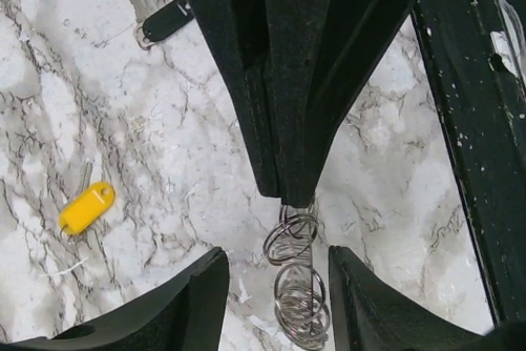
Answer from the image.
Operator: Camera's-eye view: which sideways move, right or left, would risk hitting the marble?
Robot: Left
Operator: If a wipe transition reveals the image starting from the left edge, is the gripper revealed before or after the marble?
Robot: After
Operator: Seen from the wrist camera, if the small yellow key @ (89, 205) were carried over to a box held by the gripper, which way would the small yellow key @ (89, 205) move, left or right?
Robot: Right
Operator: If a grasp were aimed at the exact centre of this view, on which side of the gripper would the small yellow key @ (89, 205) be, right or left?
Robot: Left
